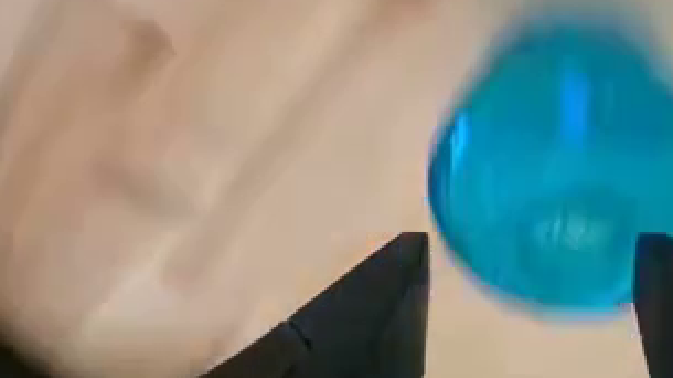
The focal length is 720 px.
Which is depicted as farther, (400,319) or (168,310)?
(168,310)

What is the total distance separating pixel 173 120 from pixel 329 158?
0.197 feet

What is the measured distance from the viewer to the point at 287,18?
0.24m

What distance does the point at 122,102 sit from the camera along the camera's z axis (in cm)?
28.1

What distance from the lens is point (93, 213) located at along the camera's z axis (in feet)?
1.04

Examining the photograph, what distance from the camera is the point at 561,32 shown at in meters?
0.22

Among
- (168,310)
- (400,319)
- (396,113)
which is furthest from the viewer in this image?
(168,310)

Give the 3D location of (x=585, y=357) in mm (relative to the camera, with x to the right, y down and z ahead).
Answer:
(102, 69, 285)

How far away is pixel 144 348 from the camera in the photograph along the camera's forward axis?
353 mm

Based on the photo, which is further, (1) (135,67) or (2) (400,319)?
(1) (135,67)

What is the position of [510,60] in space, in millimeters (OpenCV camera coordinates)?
(56, -41, 222)

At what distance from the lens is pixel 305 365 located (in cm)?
6.8

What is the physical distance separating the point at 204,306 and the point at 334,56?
13.7 cm

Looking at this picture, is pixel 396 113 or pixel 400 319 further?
pixel 396 113

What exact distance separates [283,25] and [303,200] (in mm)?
70

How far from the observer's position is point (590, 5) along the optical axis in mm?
210

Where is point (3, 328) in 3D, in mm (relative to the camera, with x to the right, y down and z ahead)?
(-151, 63, 370)

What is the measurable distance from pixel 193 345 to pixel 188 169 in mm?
95

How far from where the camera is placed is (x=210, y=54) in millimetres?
259

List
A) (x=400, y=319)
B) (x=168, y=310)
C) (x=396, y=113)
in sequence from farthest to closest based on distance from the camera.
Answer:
(x=168, y=310), (x=396, y=113), (x=400, y=319)

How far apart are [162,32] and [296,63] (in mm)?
48

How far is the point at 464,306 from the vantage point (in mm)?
288

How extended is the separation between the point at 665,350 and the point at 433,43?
6.30 inches
